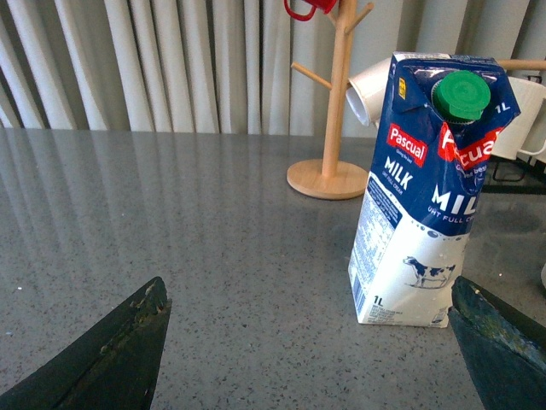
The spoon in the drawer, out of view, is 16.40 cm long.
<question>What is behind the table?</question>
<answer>A pale curtain</answer>
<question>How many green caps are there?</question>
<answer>One</answer>
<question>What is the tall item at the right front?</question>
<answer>A carton of milk</answer>
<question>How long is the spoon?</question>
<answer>The spoon is 16.40 cm long.</answer>
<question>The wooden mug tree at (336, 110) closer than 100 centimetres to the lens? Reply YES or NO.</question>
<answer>YES</answer>
